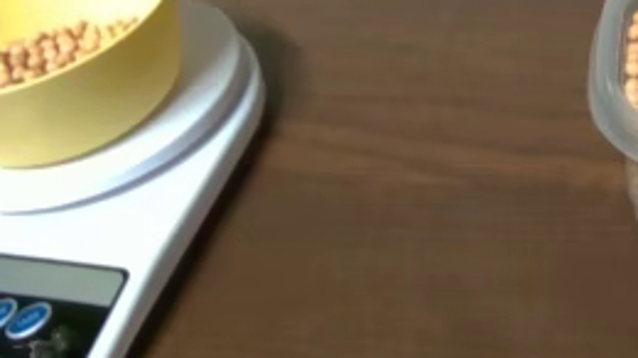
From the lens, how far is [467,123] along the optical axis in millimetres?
349

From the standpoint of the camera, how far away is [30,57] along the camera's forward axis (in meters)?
0.36

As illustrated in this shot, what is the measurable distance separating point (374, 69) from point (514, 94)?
0.07 metres

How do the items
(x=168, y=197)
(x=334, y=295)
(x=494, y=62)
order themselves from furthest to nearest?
1. (x=494, y=62)
2. (x=168, y=197)
3. (x=334, y=295)

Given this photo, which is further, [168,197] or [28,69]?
[28,69]

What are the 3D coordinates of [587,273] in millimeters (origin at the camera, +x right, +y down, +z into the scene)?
(96, 34, 276)

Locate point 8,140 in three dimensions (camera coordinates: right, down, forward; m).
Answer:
(-0.107, -0.014, 0.309)

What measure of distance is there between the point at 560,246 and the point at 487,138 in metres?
0.07

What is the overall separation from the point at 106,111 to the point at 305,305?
0.10m

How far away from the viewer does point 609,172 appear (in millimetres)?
307

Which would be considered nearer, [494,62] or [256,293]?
[256,293]

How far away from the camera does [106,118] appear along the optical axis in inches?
12.43

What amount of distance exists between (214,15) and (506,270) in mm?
190

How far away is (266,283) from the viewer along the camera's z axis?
1.019ft

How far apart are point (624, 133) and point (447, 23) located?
193 millimetres

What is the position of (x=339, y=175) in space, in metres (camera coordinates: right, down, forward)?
(0.010, -0.002, 0.344)

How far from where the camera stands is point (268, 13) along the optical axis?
45.3 cm

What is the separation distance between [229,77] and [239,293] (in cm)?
9.4

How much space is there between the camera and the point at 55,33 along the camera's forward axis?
1.246 feet

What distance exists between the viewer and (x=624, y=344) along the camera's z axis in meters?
0.25

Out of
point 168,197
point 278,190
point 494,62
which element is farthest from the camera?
point 494,62

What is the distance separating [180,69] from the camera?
35.2 cm

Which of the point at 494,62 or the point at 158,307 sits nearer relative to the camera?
the point at 158,307
